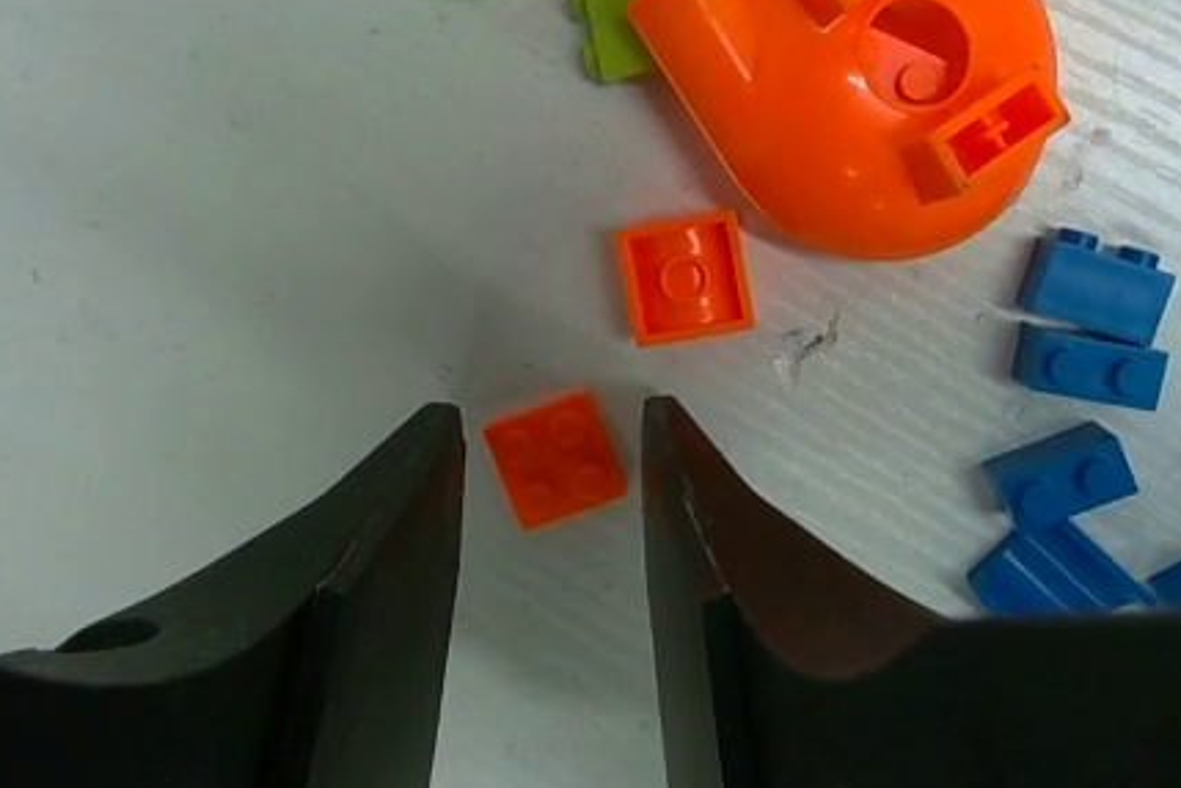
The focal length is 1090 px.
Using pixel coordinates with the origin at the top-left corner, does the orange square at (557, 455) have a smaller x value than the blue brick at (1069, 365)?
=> yes
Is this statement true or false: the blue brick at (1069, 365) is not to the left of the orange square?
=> true
